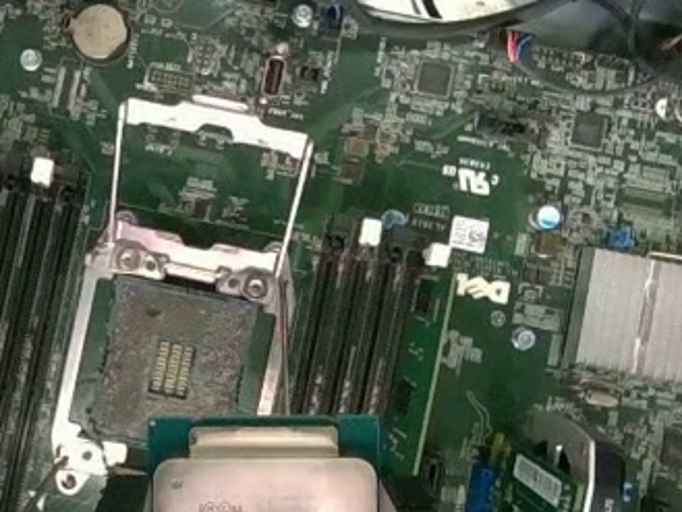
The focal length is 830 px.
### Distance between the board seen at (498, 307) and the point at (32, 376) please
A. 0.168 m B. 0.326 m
A. 0.168 m

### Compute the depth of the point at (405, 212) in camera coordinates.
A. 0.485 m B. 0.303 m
B. 0.303 m

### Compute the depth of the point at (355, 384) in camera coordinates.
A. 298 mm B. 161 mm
A. 298 mm

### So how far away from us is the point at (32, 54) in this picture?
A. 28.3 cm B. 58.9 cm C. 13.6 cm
A. 28.3 cm

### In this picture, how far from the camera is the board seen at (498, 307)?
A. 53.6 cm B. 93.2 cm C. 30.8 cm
C. 30.8 cm

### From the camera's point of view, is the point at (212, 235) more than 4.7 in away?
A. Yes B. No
A. Yes

